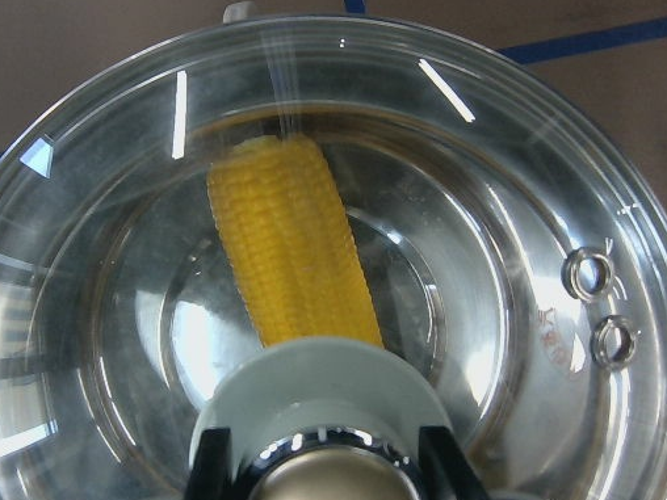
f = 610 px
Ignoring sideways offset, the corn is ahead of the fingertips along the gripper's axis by 7.6 cm.
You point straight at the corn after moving 0.8 cm left and 4.7 cm up.
